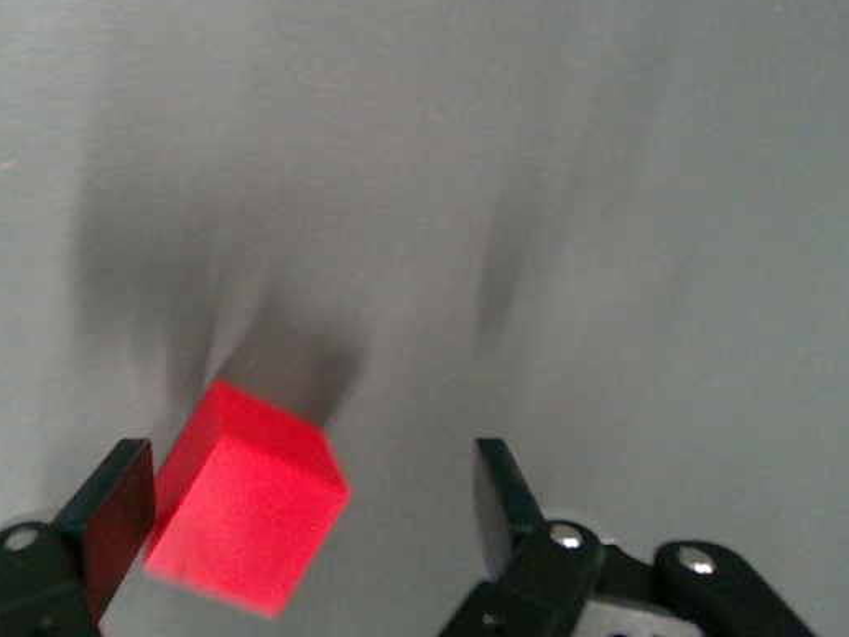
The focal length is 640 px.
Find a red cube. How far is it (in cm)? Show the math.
Position in the image: (247, 519)
Edges: (200, 592), (289, 414)
Size in pixels = sqrt((289 - 200)^2 + (592 - 414)^2) = 199 px
Real size ≈ 4.7 cm
Distance from the camera = focal length * real size / size in pixels = 640 * 4.7 / 199 = 15.1 cm
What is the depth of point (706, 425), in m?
0.212
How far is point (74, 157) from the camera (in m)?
0.153
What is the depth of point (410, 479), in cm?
18.8
